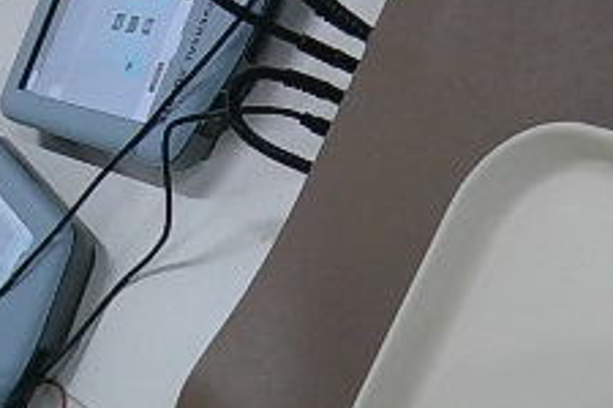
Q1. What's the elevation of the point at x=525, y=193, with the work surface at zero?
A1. 0.0 cm

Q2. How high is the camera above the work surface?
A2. 27.9 cm

